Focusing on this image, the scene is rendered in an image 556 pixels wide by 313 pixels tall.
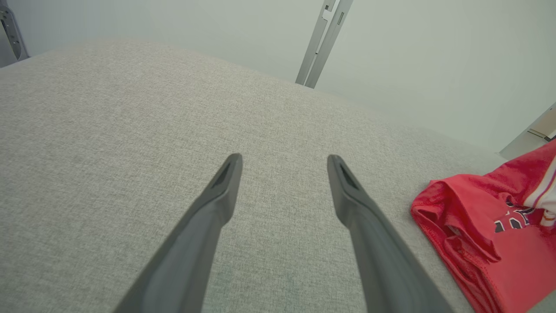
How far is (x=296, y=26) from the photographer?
666mm

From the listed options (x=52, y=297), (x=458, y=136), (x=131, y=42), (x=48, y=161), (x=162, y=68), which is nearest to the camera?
(x=52, y=297)

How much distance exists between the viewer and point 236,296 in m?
0.145

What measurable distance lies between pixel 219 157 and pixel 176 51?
29.7cm

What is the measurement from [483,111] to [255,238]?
1.095m

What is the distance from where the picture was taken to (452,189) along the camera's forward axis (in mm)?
209

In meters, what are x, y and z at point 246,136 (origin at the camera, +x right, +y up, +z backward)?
(-0.038, 0.016, -0.254)

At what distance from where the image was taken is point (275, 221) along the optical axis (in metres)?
0.188

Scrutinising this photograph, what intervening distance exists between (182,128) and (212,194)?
0.181 metres

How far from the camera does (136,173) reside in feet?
0.596

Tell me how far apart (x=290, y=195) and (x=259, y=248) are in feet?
0.197

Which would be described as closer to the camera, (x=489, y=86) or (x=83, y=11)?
(x=83, y=11)

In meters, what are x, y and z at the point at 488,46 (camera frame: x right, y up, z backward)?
(0.702, 0.344, -0.670)

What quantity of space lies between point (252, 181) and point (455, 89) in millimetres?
925

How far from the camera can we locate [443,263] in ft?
0.668

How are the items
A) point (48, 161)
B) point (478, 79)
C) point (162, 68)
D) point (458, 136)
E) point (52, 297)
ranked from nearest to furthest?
point (52, 297), point (48, 161), point (162, 68), point (478, 79), point (458, 136)

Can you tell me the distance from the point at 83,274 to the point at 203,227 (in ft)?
0.427

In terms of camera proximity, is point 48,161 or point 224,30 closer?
point 48,161

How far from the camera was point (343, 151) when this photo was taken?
11.31 inches

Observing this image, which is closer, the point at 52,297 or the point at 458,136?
the point at 52,297

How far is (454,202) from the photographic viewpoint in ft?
0.682

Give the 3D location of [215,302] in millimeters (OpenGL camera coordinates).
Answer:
(-42, -104, -139)

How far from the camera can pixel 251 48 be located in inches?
28.01
